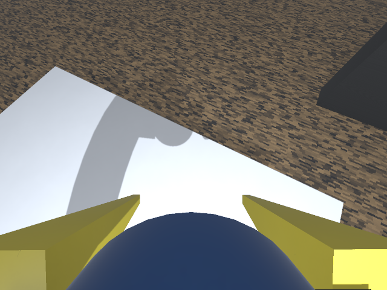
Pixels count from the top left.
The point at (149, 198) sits 40.2 cm from the camera.
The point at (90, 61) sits 174.2 cm from the camera.
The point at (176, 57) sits 173.6 cm from the camera.
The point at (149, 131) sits 47.4 cm from the camera.
